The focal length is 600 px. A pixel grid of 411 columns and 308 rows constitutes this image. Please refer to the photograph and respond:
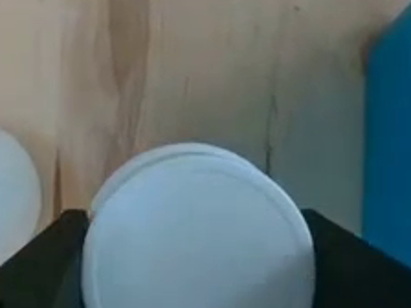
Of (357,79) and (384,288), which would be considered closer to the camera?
(384,288)

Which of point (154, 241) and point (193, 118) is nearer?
point (154, 241)

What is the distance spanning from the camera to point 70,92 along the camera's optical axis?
0.160 metres

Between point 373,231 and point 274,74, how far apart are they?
0.159 feet

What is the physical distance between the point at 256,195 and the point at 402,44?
63mm

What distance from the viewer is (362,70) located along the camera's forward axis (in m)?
0.167

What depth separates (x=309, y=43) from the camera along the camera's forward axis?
166mm

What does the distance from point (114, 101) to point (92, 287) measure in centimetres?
7.9

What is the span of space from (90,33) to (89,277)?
0.088 m

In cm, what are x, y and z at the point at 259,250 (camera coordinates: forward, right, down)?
(9.2, 0.8, 1.4)

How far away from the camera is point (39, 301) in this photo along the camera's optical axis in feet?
0.234

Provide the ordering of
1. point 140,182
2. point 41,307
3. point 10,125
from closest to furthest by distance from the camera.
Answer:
point 41,307 → point 140,182 → point 10,125

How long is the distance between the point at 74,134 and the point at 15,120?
0.016m

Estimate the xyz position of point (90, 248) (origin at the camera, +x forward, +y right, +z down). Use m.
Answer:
(0.090, -0.018, 0.014)

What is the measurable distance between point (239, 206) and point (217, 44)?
0.081 metres

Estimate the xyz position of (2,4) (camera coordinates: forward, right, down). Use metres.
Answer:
(0.158, -0.056, -0.041)

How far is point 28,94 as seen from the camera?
0.159 metres

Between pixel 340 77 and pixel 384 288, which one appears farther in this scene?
pixel 340 77

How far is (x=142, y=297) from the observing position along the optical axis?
0.297 ft

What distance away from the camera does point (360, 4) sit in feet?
0.548

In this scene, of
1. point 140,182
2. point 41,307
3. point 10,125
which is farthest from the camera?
point 10,125

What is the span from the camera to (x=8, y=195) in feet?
0.406

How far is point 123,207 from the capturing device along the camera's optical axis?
0.091 m
